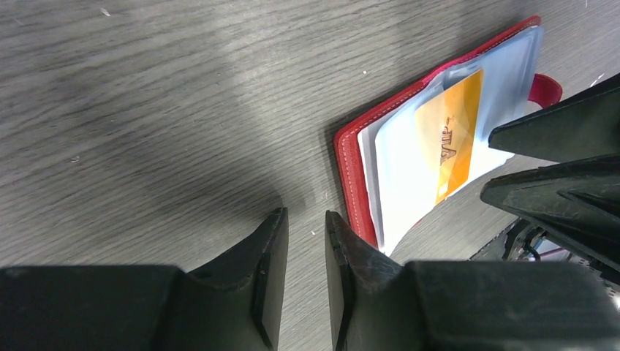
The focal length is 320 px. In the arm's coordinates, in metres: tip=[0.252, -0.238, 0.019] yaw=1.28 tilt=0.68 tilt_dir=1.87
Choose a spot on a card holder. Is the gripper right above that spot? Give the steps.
Card holder: at (356, 135)
Going straight down, the gripper lands at: (295, 207)
Gap right in the image: about 0.028 m
Gap up in the image: about 0.035 m
Image right, in the arm's axes = (cos(yaw), sin(yaw)) = (cos(1.28), sin(1.28)) = (0.287, 0.958)
Image up, in the arm's axes = (-sin(yaw), cos(yaw)) = (-0.958, 0.287)
Move = gap right * image right + gap up * image up = 0.028 * (0.287, 0.958) + 0.035 * (-0.958, 0.287) = (-0.025, 0.037) m
New position = tip + move = (0.252, -0.238) + (-0.025, 0.037) = (0.227, -0.201) m
Length of the move = sqrt((-0.025)^2 + 0.037^2) = 0.045 m
Lined up (within 0.02 m)? 0.045 >= 0.02, so no
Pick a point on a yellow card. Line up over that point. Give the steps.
Yellow card: at (446, 116)
Going straight down, the gripper lands at: (295, 207)
Gap right in the image: about 0.089 m
Gap up in the image: about 0.034 m
Image right, in the arm's axes = (cos(yaw), sin(yaw)) = (cos(1.28), sin(1.28)) = (0.287, 0.958)
Image up, in the arm's axes = (-sin(yaw), cos(yaw)) = (-0.958, 0.287)
Move = gap right * image right + gap up * image up = 0.089 * (0.287, 0.958) + 0.034 * (-0.958, 0.287) = (-0.007, 0.095) m
New position = tip + move = (0.252, -0.238) + (-0.007, 0.095) = (0.245, -0.143) m
Length of the move = sqrt((-0.007)^2 + 0.095^2) = 0.095 m
Already lined up (within 0.02 m)? 0.095 >= 0.02, so no
